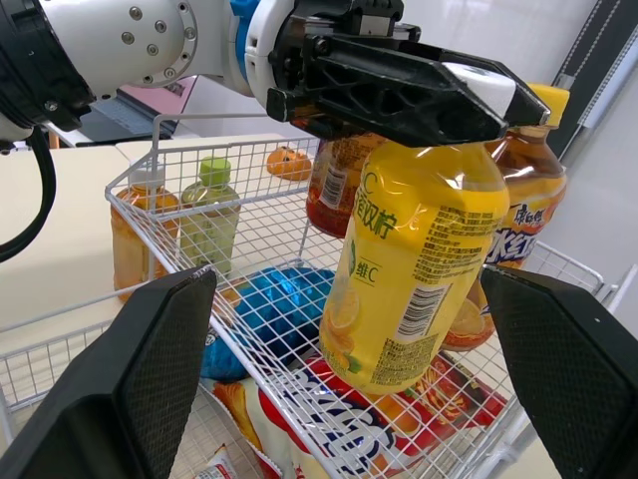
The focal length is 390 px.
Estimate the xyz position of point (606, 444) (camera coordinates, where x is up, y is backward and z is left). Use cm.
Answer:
(-3.2, -6.1, -4.5)

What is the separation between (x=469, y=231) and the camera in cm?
13.9

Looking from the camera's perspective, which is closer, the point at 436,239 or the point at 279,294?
the point at 436,239

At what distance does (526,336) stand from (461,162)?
0.231 feet

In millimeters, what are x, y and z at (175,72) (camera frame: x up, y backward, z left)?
(91, -207, 78)

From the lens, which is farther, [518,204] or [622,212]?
[622,212]

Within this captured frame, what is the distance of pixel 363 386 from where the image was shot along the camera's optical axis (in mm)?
192

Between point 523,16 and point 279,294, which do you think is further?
point 523,16

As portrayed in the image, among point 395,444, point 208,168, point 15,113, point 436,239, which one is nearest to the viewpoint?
point 436,239

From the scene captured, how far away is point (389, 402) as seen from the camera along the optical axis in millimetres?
269

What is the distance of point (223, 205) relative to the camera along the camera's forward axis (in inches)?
12.54

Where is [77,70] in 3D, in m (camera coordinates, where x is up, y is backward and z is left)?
(0.084, -0.187, 0.119)

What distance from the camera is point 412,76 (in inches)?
4.38

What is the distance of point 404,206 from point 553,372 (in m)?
0.08

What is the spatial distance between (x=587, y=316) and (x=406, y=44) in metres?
0.14

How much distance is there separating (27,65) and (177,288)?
0.17 m

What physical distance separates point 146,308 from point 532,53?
0.82 m

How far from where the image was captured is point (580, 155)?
0.66m

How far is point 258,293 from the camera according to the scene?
315mm

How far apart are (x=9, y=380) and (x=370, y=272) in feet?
1.02

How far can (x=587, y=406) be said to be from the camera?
0.06 metres

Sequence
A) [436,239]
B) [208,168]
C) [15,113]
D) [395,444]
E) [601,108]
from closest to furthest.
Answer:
[436,239]
[15,113]
[395,444]
[208,168]
[601,108]

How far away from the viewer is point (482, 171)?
5.35 inches
